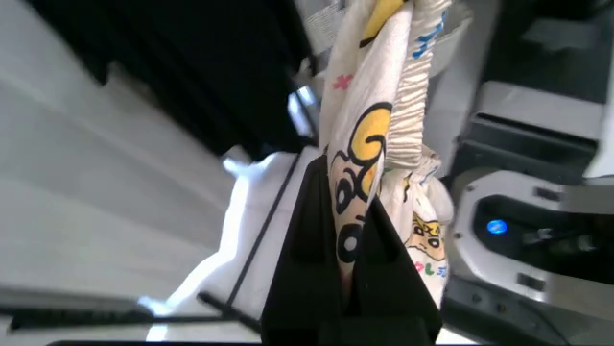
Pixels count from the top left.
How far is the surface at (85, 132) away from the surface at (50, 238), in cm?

Approximately 26.5 centimetres

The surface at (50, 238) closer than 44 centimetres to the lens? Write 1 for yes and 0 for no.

0

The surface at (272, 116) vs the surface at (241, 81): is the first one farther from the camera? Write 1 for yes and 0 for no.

1

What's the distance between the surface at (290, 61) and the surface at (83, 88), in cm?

Approximately 48.1 centimetres

